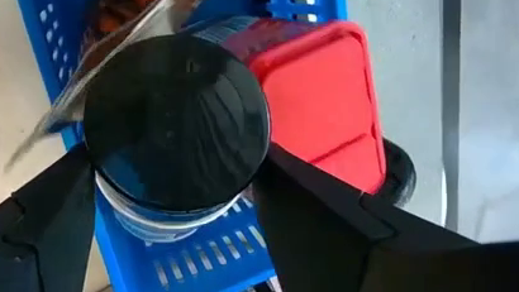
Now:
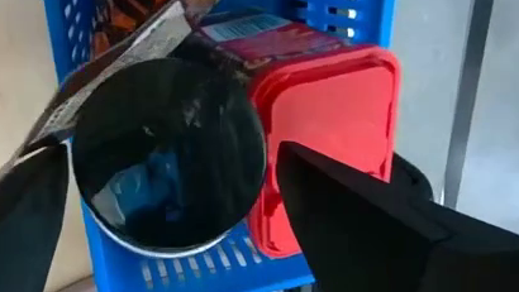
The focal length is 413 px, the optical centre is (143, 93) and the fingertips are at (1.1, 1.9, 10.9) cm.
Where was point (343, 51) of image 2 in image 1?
[312, 30]
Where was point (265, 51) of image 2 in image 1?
[244, 44]
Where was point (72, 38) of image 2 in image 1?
[58, 60]
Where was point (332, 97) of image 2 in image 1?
[312, 73]
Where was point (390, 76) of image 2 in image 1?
[358, 44]
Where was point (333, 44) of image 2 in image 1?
[301, 28]
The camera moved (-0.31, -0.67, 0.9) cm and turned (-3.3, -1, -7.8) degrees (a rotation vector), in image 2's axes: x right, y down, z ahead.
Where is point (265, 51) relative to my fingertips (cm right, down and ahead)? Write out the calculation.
Same point in image 1: (244, 44)
Lens distortion: small
Without the rotation = (244, 44) rotated by (3.3, 1, 7.8) degrees = (260, 34)
Parallax in y = 34 − 51 = -17 px
Pixels from centre = 34 − 93 = -59 px
Depth = (focal length × move down − pixels from centre × move ahead) / parallax = (413 × (-0.67) − (-59) × 0.9) / (-17) = (-276.71 − (-53.1)) / (-17) = -223.61 / (-17) = 13.2 cm
Right of the camera = (x − centre x) × depth / focal length = (265 − 143) × 13.2 / 413 = 3.9 cm
Down from the camera = (y − centre y) × depth / focal length = (51 − 93) × 13.2 / 413 = -1.3 cm
Offset = (right, down, depth) − fingertips = (3.9, -1.3, 13.2) − (1.1, 1.9, 10.9) = (2.8, -3.2, 2.3) cm
Between the fingers? no
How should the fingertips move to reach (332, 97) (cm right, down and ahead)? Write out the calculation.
Same point in image 1: (312, 73)
Lens distortion: small
Without the rotation = (312, 73) rotated by (3.3, 1, 7.8) degrees = (324, 73)
Parallax in y = 73 − 97 = -24 px
Pixels from centre = 73 − 93 = -20 px
Depth = (focal length × move down − pixels from centre × move ahead) / parallax = (413 × (-0.67) − (-20) × 0.9) / (-24) = (-276.71 − (-18)) / (-24) = -258.71 / (-24) = 10.8 cm
Right of the camera = (x − centre x) × depth / focal length = (332 − 143) × 10.8 / 413 = 4.9 cm
Down from the camera = (y − centre y) × depth / focal length = (97 − 93) × 10.8 / 413 = 0.1 cm
Offset = (right, down, depth) − fingertips = (4.9, 0.1, 10.8) − (1.1, 1.9, 10.9) = (3.8, -1.8, -0.1) cm
Between the fingers? maybe
